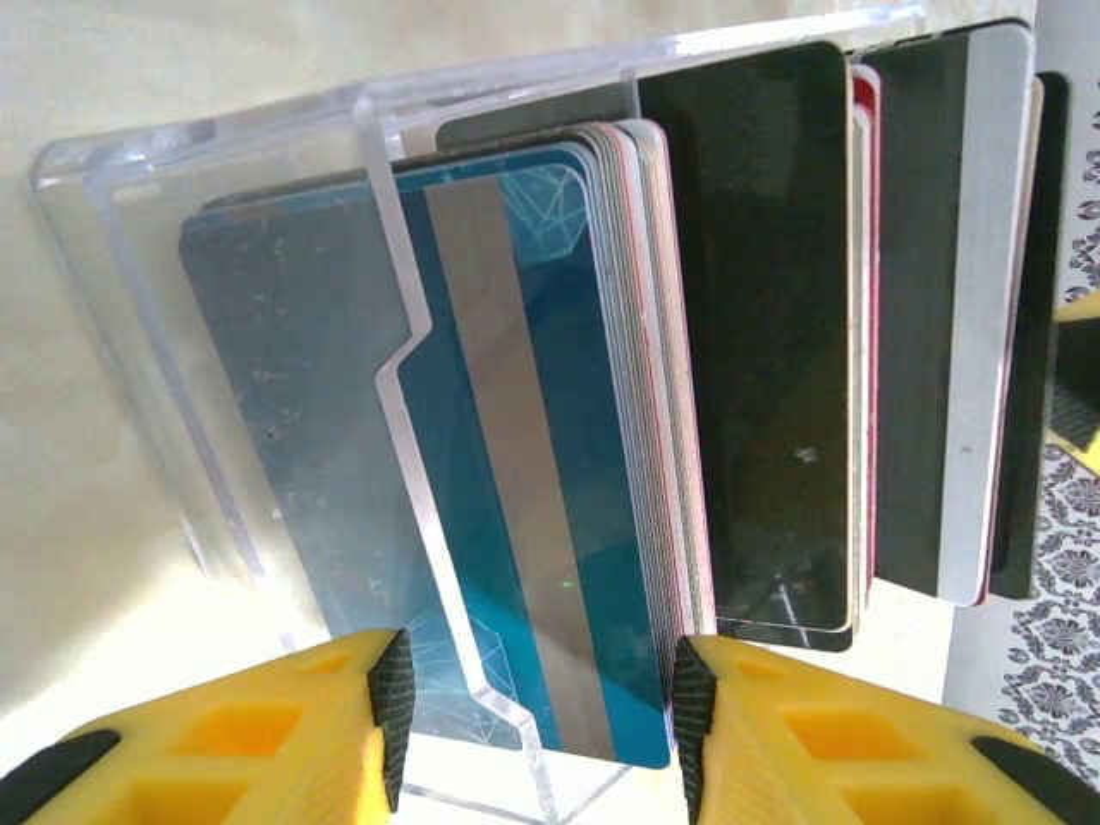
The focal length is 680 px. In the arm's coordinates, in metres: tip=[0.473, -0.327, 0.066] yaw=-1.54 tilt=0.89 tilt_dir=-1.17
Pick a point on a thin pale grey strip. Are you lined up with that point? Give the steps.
Thin pale grey strip: at (468, 210)
Where the gripper would land if it went straight down: (538, 662)
Gap right in the image ~ -0.013 m
Gap up in the image ~ 0.059 m
Image right, in the arm's axes = (cos(yaw), sin(yaw)) = (cos(-1.54), sin(-1.54)) = (0.031, -1.000)
Image up, in the arm's axes = (-sin(yaw), cos(yaw)) = (1.000, 0.031)
Move = gap right * image right + gap up * image up = -0.013 * (0.031, -1.000) + 0.059 * (1.000, 0.031) = (0.059, 0.015) m
Target = tip + move = (0.473, -0.327) + (0.059, 0.015) = (0.532, -0.312) m
Distance to move = sqrt(0.059**2 + 0.015**2) = 0.061 m
Lined up (within 0.02 m)? 0.061 >= 0.02, so no
